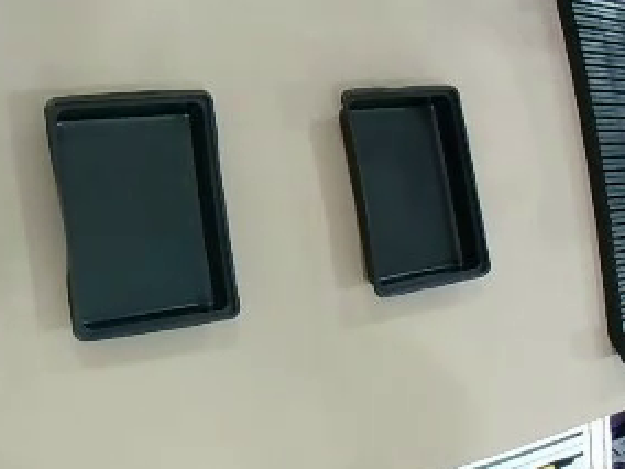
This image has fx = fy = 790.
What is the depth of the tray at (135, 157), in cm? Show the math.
Actual size: about 12.9 cm
Edge pixels: (65, 220), (222, 200)
Size in pixels = sqrt((222 - 65)^2 + (220 - 200)^2) = 158 px
Distance = focal length * actual size / size in pixels = 790 * 12.9 / 158 = 64.5 cm
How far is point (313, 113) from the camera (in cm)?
70.7
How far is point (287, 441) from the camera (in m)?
0.695
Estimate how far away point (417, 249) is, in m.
0.749
